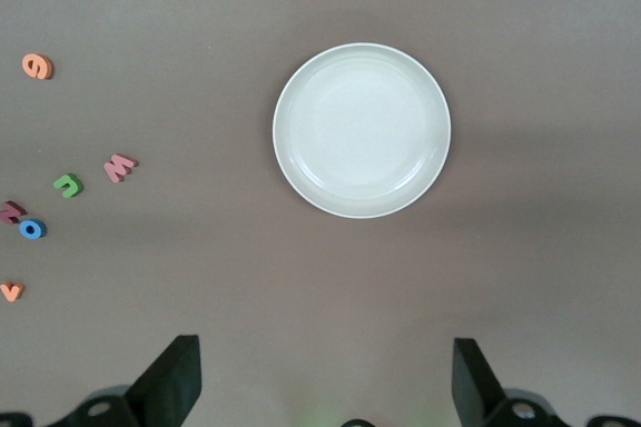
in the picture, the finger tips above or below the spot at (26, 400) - above
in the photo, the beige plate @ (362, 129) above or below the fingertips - above
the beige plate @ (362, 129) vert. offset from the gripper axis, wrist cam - up 91mm
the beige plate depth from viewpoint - 496mm
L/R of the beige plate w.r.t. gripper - right
